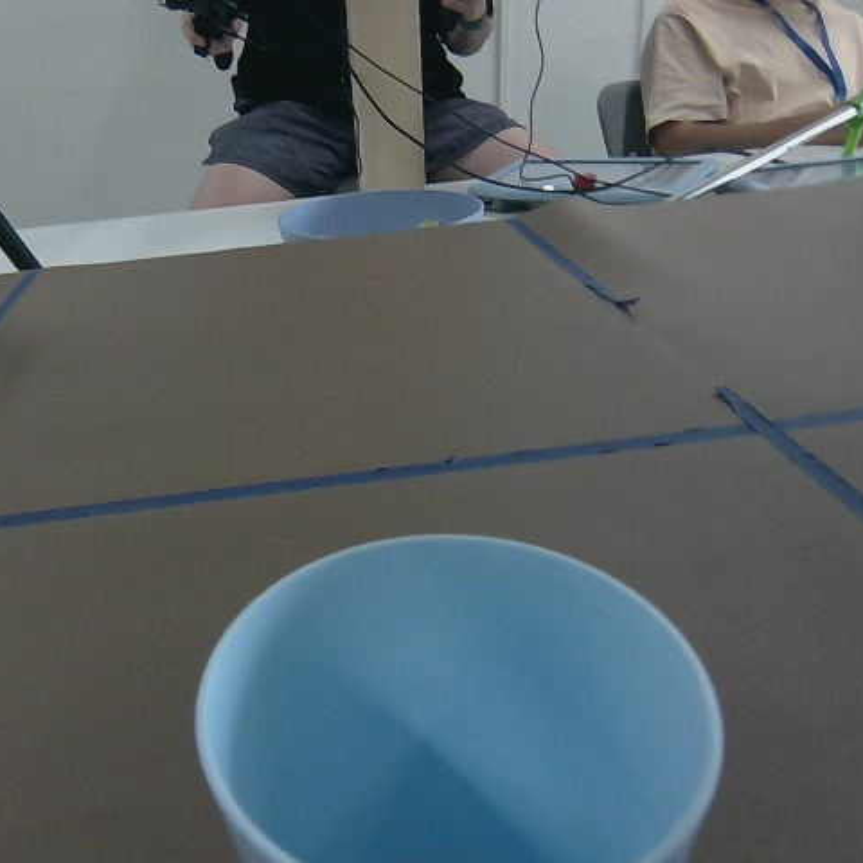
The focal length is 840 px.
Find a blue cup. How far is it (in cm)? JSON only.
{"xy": [428, 700], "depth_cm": 17.4}
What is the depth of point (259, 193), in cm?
139.8
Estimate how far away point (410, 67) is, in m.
1.197
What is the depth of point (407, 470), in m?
0.347
